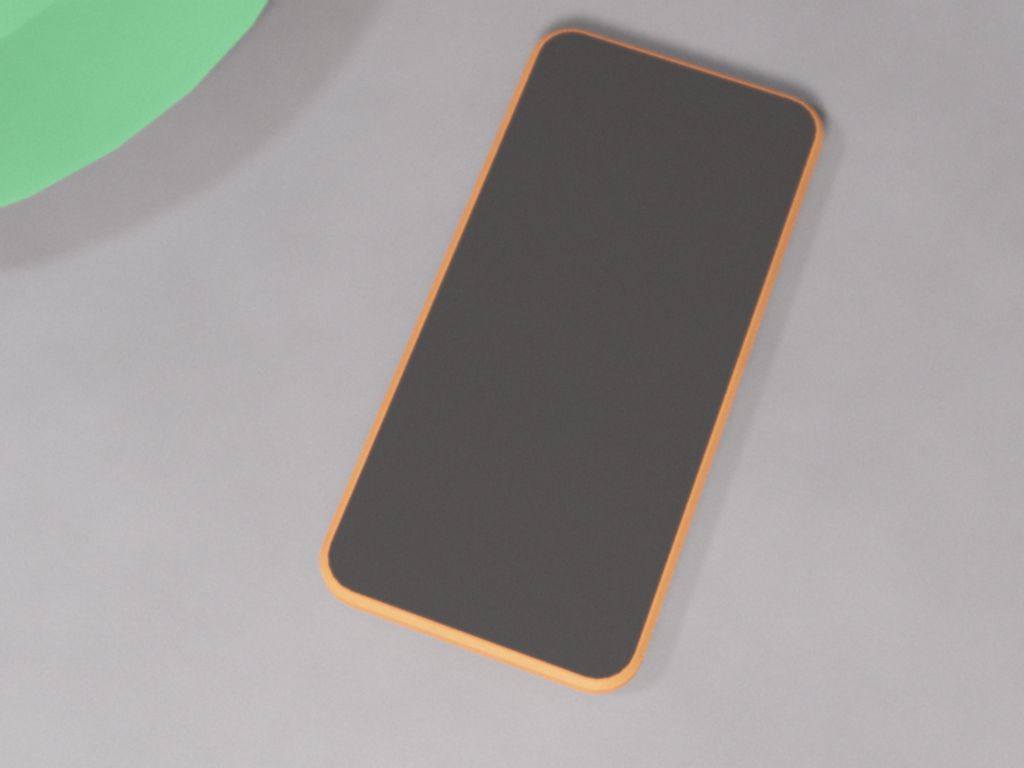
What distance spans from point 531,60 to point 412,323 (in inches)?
2.91

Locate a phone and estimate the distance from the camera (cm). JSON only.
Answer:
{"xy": [575, 362], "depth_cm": 40.4}

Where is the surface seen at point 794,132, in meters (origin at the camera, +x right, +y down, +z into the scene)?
(0.069, -0.061, 0.425)

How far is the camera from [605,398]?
400 mm

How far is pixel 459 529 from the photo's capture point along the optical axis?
1.277 feet

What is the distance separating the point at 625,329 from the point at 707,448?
0.113 feet

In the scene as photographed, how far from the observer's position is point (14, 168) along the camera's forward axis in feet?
1.342

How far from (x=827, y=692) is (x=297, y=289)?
6.11 inches

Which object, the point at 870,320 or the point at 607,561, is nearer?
the point at 607,561

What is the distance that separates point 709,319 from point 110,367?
14.1cm

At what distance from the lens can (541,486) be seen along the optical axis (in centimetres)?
39.3

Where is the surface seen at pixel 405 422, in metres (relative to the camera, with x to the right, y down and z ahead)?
(-0.024, 0.009, 0.398)

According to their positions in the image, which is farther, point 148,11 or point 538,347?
point 148,11

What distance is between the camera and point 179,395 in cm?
41.0

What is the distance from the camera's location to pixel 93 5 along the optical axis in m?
0.440

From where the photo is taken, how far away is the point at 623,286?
0.411 meters

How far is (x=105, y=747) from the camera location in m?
0.380

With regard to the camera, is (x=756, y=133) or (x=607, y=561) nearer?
(x=607, y=561)
